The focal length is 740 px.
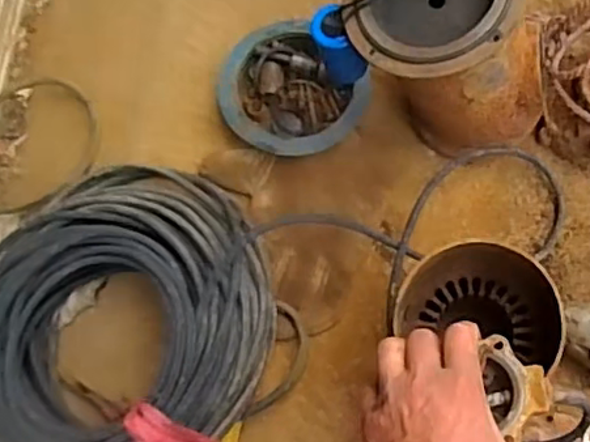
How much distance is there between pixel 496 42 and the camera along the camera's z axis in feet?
1.864

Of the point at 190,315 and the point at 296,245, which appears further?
the point at 296,245

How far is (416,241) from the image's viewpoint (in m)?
0.766

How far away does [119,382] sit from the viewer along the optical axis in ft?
2.602

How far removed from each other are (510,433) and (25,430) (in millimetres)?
439

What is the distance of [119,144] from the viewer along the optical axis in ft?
2.795

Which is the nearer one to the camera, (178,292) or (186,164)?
(178,292)

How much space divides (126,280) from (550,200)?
449 millimetres

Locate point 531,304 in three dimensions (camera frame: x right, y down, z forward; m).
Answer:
(0.199, 0.070, 0.599)

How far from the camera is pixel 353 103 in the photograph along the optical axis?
2.595ft

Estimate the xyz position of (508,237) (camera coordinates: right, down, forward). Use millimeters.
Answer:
(222, 17, 743)

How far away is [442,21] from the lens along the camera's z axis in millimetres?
620

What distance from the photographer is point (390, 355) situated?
508mm

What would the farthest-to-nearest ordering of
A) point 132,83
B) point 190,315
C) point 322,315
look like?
point 132,83
point 322,315
point 190,315

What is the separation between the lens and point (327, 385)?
0.742 metres

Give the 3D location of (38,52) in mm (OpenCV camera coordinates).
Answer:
(-302, -203, 971)

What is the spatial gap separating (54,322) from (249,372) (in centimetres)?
23.8

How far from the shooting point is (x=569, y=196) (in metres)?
0.748

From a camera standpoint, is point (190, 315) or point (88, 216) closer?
point (190, 315)

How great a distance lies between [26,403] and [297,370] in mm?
242

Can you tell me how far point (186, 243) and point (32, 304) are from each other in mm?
162

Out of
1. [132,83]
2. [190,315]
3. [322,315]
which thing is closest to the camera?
[190,315]

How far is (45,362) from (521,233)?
0.498 m
